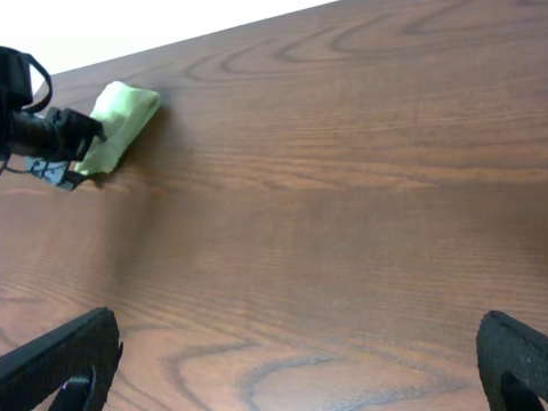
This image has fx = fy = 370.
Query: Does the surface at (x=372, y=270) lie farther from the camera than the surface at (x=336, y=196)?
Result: Nope.
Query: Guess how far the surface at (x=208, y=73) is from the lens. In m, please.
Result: 0.647m.
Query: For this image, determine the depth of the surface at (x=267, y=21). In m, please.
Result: 0.644m.
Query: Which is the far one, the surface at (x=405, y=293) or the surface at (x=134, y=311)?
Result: The surface at (x=134, y=311).
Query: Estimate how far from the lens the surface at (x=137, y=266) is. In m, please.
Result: 0.502m.
